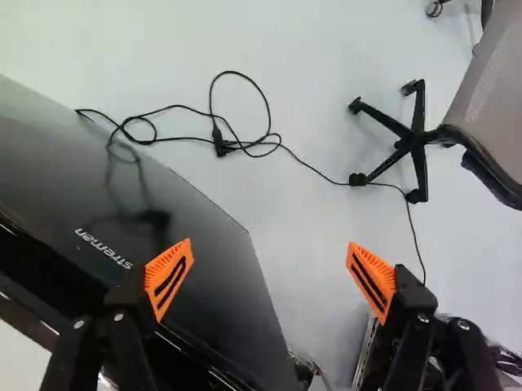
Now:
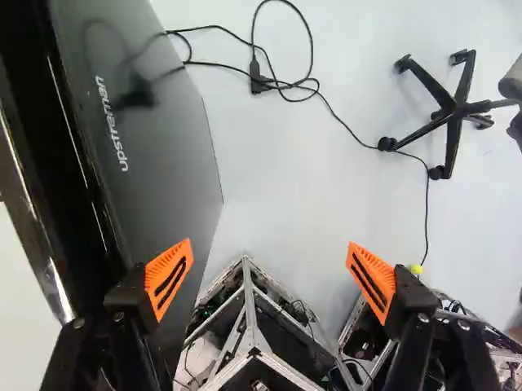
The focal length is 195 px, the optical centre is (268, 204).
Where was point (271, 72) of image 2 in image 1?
[233, 135]
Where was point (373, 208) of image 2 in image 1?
[358, 242]
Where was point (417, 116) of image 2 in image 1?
[381, 147]
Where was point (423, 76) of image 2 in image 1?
[377, 114]
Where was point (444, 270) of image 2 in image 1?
[448, 290]
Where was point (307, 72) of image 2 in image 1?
[267, 129]
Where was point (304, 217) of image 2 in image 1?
[290, 263]
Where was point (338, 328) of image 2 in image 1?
[347, 377]
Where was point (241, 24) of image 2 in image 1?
[198, 99]
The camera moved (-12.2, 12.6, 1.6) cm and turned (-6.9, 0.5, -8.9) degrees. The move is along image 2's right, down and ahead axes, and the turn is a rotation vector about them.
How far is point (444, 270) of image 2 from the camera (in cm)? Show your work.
In image 1: (448, 290)
Lens distortion: small
Without the rotation = (448, 290) rotated by (6.9, -0.5, 8.9) degrees = (423, 287)
Disparity in x = 423 − 444 = -21 px
Pixels from centre = 423 − 268 = 155 px
Depth = (focal length × move right − pixels from centre × move ahead) ÷ disparity = (195 × (-12.2) − 155 × 1.6) ÷ (-21) = (-2379 − 248) ÷ (-21) = -2627 ÷ (-21) = 125.1 cm
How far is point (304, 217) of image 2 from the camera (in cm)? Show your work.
In image 1: (290, 263)
Lens distortion: small
Without the rotation = (290, 263) rotated by (6.9, -0.5, 8.9) degrees = (280, 241)
Disparity in x = 280 − 304 = -24 px
Pixels from centre = 280 − 268 = 12 px
Depth = (focal length × move right − pixels from centre × move ahead) ÷ disparity = (195 × (-12.2) − 12 × 1.6) ÷ (-24) = (-2379 − 19.2) ÷ (-24) = -2398.2 ÷ (-24) = 99.9 cm
